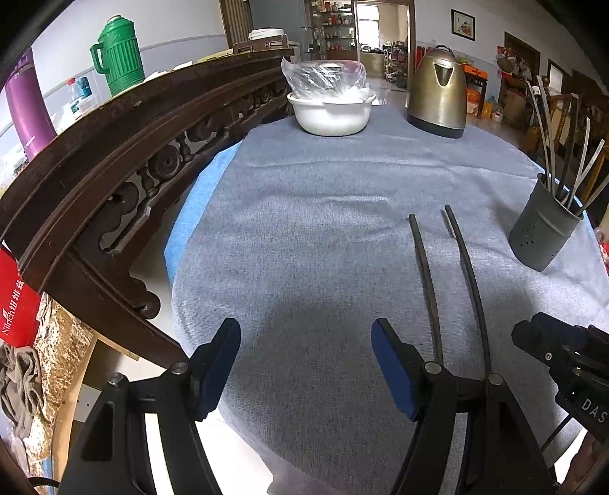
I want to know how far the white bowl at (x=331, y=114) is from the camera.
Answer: Approx. 0.367 meters
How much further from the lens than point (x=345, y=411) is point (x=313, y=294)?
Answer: Approx. 0.064 meters
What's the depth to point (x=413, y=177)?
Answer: Approx. 0.309 meters
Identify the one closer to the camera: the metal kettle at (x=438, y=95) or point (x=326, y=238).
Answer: Point (x=326, y=238)
